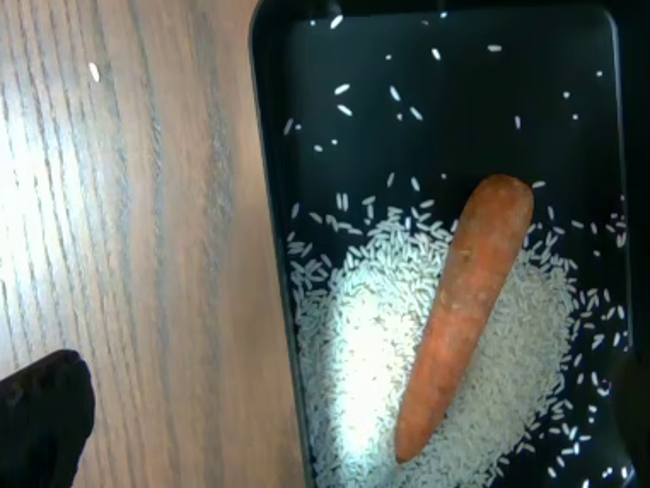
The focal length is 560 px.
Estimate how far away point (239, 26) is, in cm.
22.3
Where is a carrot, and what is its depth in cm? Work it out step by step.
Pixel: (497, 215)
Endpoints: (432, 311), (482, 329)
Size in the image = √((482 - 432)² + (329 - 311)²) = 53 px
Real size ≈ 2.1 cm
Distance from the camera = focal length × real size / size in the image = 560 × 2.1 / 53 = 22.2 cm
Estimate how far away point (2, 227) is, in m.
0.21
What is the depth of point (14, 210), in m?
0.21
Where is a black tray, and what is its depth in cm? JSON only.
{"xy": [594, 21], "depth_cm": 25.6}
